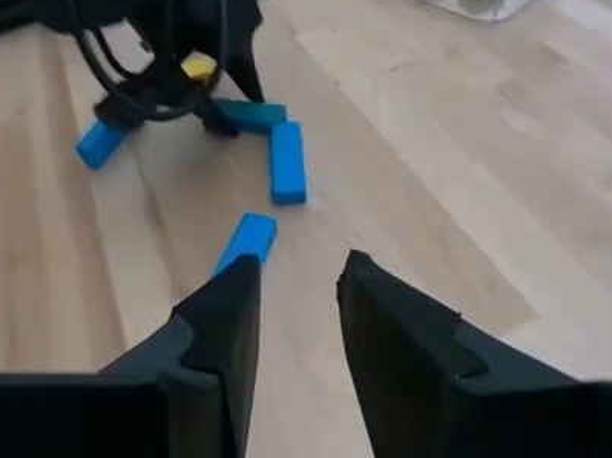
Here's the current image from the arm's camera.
Looking at this frame, how far are the fingertips from the blue block at <287, 167>?
~27.2cm.

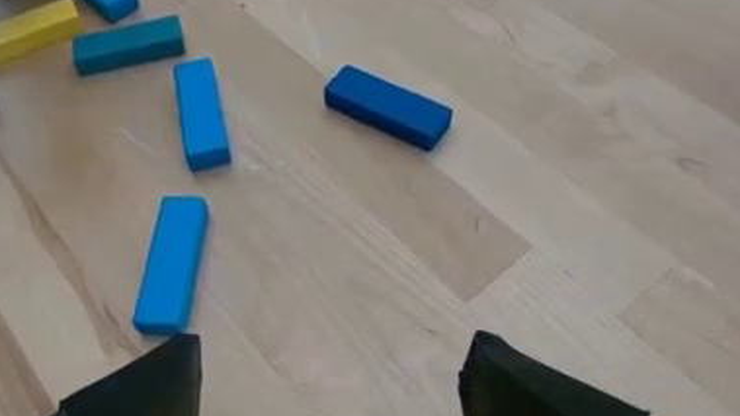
Looking at this frame, how far are the fingertips from the green rectangular block at <143, 41>?
~35.4cm.

